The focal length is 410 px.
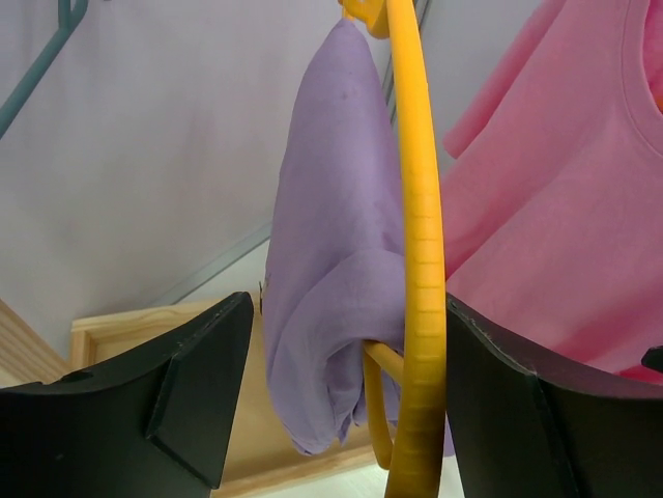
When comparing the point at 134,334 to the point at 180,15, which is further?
the point at 134,334

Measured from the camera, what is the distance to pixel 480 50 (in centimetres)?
60.6

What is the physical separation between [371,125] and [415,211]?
0.13m

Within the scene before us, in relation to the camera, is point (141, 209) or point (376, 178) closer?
point (376, 178)

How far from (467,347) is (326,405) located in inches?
4.18

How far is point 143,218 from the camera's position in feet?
1.58

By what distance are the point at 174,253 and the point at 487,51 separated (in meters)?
0.54

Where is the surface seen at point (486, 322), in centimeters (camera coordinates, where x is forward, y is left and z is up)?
(11.5, -4.3, -2.1)

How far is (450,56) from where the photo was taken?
64.3cm

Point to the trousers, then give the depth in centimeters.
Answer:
(326, 259), 19.3 centimeters

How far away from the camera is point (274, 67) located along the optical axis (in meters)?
0.49

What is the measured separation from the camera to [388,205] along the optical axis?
19.4 centimetres

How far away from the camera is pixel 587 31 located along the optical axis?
0.34 meters

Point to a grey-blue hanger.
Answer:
(41,62)

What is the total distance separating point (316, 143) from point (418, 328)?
6.15 inches

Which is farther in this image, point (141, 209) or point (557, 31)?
point (141, 209)

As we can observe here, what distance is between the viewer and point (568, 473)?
0.200 ft

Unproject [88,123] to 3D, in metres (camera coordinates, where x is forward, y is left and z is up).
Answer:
(0.358, 0.222, 0.112)

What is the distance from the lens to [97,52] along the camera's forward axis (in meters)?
0.33
